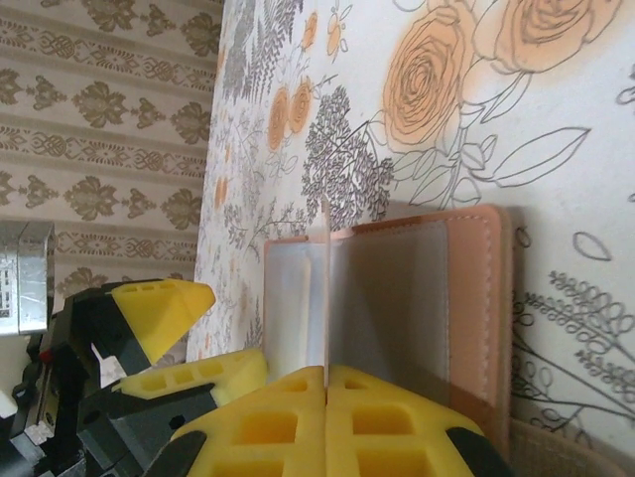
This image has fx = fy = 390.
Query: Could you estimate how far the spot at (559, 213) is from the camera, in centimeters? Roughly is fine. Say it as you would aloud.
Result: Seven centimetres
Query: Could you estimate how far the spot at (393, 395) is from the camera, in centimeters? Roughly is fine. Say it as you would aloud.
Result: Seven centimetres
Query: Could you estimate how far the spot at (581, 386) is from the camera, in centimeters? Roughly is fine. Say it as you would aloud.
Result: Six centimetres
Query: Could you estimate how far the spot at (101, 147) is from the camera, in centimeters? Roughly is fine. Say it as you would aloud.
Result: Fifty-nine centimetres
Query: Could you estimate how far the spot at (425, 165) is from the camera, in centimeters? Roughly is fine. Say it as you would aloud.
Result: Eleven centimetres
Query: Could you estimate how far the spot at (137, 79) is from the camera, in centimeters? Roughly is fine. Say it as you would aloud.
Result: Fifty-nine centimetres
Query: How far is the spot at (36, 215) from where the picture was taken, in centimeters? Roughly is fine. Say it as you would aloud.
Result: Fifty-six centimetres
